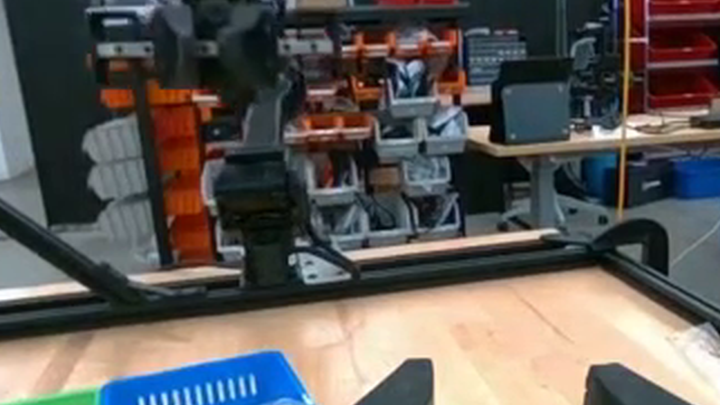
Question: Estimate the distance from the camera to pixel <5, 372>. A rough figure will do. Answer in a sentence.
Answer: The camera depth at pixel <5, 372> is 0.6 m.

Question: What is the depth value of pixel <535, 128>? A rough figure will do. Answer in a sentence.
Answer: In camera coordinates, pixel <535, 128> has a depth of 2.1 m.

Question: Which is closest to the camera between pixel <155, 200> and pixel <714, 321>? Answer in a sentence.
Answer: Between pixel <155, 200> and pixel <714, 321>, the one more in the foreground is pixel <714, 321>.

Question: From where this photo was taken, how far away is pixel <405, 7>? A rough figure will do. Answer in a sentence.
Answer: The camera depth at pixel <405, 7> is 2.3 m.

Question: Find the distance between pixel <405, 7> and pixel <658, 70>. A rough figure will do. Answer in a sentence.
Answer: The 3D distance between pixel <405, 7> and pixel <658, 70> comes to 1.7 m.

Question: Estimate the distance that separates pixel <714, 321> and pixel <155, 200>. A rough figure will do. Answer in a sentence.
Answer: The estimated distance from pixel <155, 200> to pixel <714, 321> is 2.3 m.

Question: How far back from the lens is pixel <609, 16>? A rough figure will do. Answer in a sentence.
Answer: The estimated depth of pixel <609, 16> from the camera is 3.9 m.

